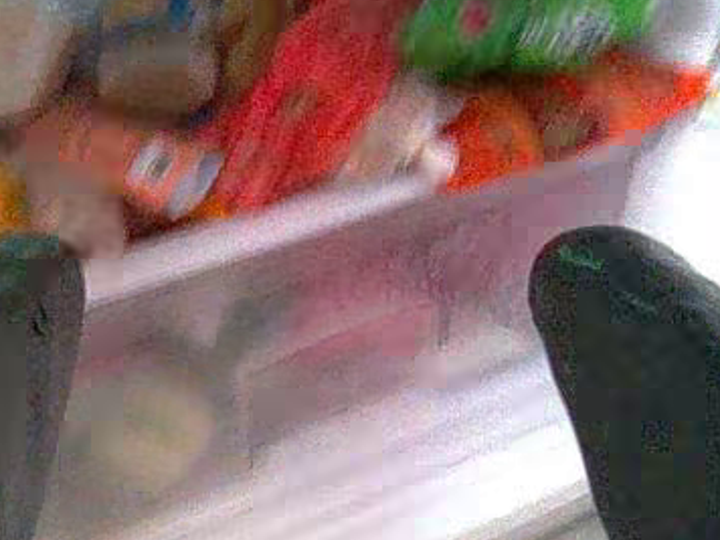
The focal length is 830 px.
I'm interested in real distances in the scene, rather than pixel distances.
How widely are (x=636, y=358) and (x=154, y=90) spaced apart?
477 millimetres

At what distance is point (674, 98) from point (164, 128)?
0.355m

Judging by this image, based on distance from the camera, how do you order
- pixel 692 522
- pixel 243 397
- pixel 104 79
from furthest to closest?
1. pixel 243 397
2. pixel 104 79
3. pixel 692 522

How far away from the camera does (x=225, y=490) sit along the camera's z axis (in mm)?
711

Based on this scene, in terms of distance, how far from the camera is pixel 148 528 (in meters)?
0.688

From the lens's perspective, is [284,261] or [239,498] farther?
[239,498]

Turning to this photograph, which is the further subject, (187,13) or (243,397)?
(243,397)

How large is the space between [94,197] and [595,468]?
47.1cm

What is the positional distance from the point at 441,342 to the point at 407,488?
129mm

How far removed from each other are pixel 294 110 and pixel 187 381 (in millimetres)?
229

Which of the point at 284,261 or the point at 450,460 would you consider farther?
the point at 450,460

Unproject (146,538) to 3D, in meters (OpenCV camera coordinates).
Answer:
(-0.180, 0.226, 0.687)

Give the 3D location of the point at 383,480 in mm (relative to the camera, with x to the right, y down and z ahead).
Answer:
(18, 183, 737)

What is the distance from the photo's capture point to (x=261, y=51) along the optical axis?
541 mm

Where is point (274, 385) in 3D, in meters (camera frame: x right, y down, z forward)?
(-0.071, 0.093, 0.673)

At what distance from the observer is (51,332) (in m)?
0.089

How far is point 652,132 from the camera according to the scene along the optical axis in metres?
0.644

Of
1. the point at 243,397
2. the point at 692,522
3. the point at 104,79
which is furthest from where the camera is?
the point at 243,397

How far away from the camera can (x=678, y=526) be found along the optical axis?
80 mm

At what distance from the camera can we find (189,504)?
70.0 cm

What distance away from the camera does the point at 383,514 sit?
715 mm

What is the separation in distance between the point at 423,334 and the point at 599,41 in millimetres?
285

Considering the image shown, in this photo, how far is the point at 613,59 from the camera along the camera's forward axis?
59.5cm
